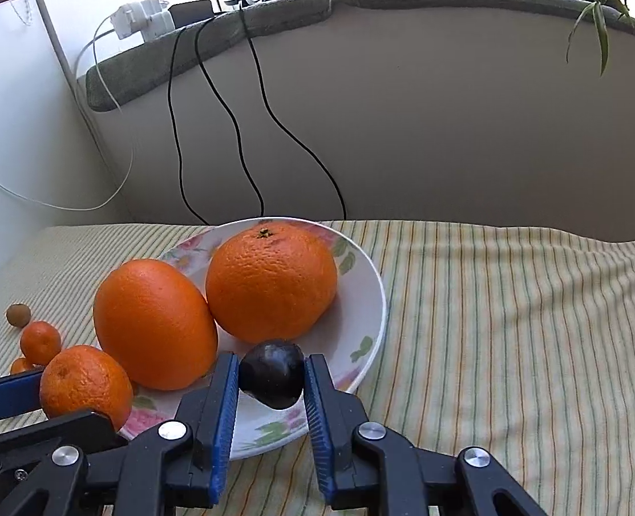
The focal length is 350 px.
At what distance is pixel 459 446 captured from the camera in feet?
0.460

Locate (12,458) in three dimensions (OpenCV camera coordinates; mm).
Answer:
(-88, 60, 61)

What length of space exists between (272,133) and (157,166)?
0.202 m

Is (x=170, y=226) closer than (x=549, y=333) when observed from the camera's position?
No

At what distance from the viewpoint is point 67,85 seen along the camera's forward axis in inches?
17.09

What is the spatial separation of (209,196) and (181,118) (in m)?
0.125

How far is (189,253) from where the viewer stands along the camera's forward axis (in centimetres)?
24.8

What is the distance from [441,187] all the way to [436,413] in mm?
317

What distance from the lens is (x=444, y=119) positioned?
35.4 cm

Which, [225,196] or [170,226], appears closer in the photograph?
[170,226]

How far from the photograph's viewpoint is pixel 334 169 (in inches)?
17.31

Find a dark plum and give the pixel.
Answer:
(272, 374)

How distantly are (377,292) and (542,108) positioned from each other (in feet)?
1.026

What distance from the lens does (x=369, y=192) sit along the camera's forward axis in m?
0.449

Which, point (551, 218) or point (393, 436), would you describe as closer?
point (393, 436)

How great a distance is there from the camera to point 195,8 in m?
0.389

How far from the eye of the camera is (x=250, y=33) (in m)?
0.336

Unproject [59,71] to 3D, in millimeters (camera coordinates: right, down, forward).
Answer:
(-419, -330, 410)
